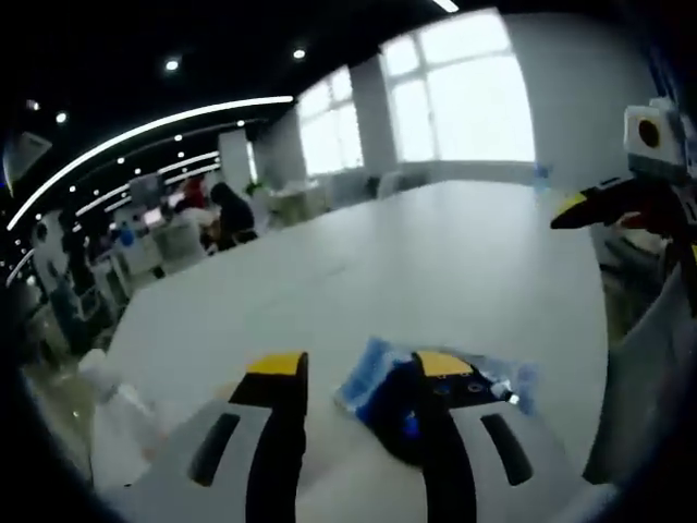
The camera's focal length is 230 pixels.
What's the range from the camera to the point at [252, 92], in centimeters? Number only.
308.6
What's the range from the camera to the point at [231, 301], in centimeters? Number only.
47.8
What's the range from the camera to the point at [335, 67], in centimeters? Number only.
281.3
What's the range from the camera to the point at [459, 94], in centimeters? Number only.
184.6
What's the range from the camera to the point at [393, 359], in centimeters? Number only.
24.6
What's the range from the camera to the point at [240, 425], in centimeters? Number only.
5.1
